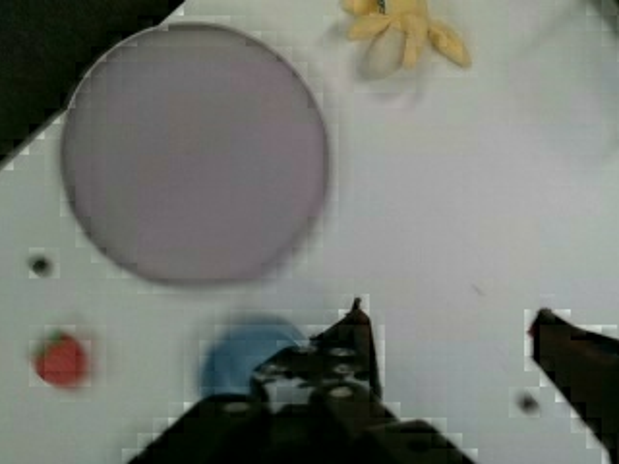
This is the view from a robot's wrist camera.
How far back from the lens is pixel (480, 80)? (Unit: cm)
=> 55.3 cm
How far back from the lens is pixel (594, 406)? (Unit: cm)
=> 14.4 cm
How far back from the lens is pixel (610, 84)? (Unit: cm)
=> 55.2 cm
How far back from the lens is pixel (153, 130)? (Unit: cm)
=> 53.5 cm
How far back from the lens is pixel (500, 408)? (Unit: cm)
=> 54.4 cm
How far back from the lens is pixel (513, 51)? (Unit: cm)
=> 55.3 cm
